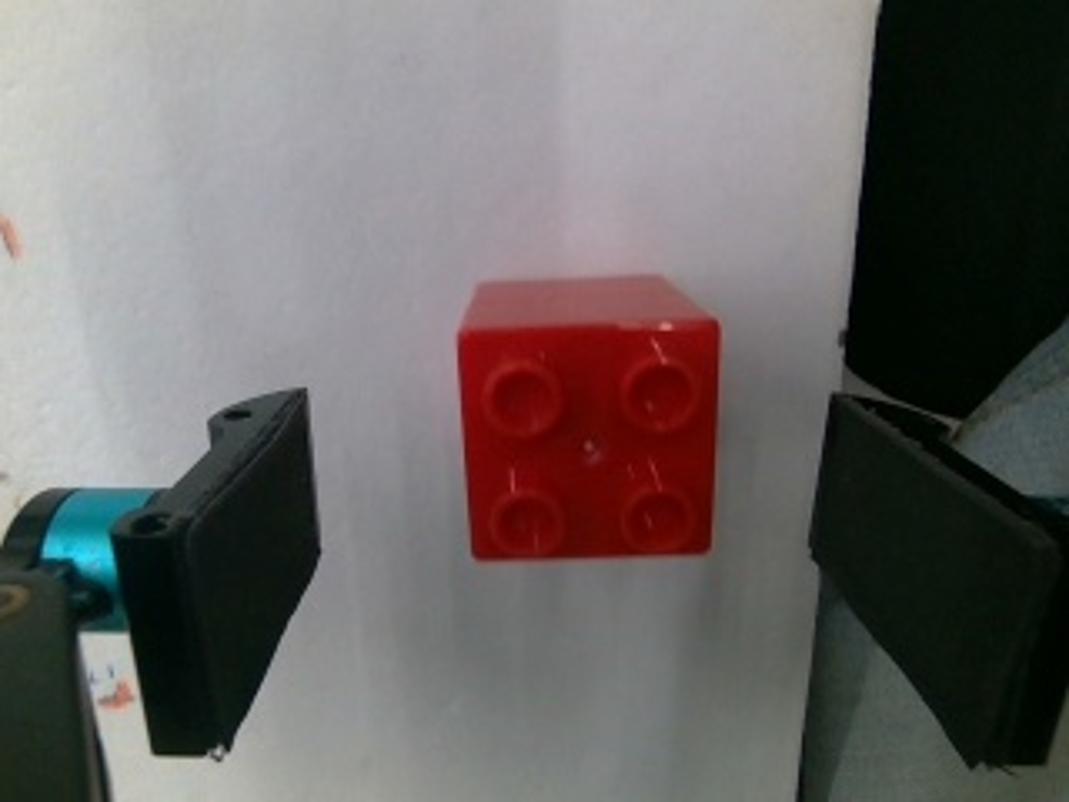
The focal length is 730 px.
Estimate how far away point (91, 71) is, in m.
0.120
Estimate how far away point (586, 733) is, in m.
0.152
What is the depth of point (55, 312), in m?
0.132
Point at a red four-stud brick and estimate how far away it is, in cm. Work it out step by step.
Position in the image: (589, 416)
Edge pixels: (463, 422), (717, 414)
Size in the image = sqrt((717 - 463)^2 + (422 - 414)^2) = 254 px
Actual size ≈ 3.3 cm
Depth = focal length * actual size / size in the image = 730 * 3.3 / 254 = 9.5 cm
